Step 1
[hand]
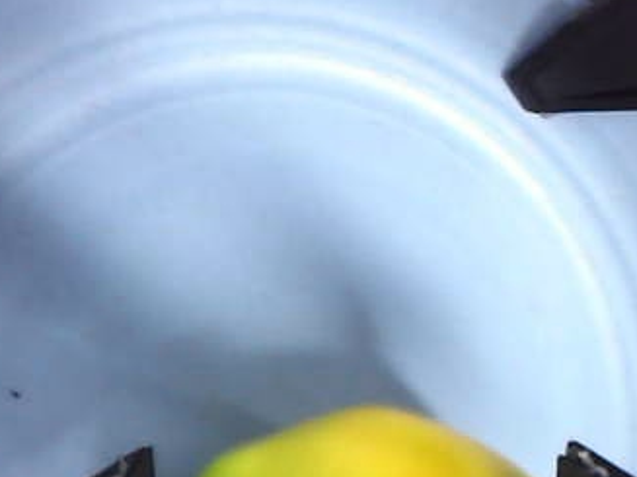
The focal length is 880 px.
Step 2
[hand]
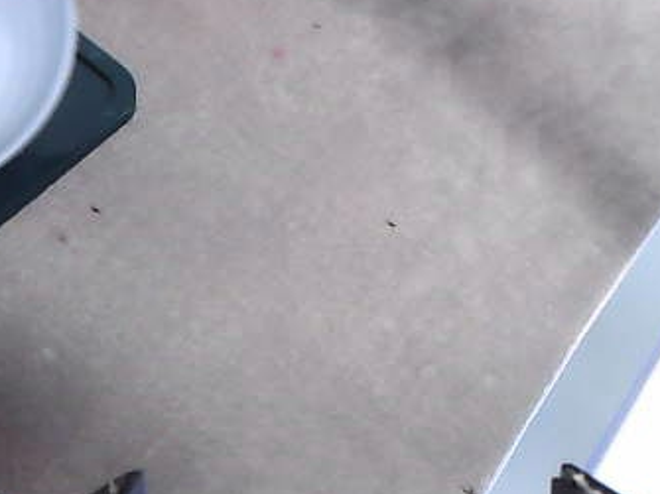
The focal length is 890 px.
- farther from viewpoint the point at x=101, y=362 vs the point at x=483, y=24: point at x=483, y=24
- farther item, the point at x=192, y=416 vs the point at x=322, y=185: point at x=322, y=185
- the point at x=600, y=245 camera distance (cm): 55.6
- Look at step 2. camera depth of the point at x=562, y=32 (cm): 64.6
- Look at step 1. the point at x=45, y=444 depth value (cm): 18.4
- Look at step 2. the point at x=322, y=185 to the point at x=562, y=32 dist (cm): 23.5
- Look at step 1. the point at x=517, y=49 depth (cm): 19.3
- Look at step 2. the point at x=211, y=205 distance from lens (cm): 50.7
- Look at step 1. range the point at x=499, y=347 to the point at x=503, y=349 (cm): 0.1
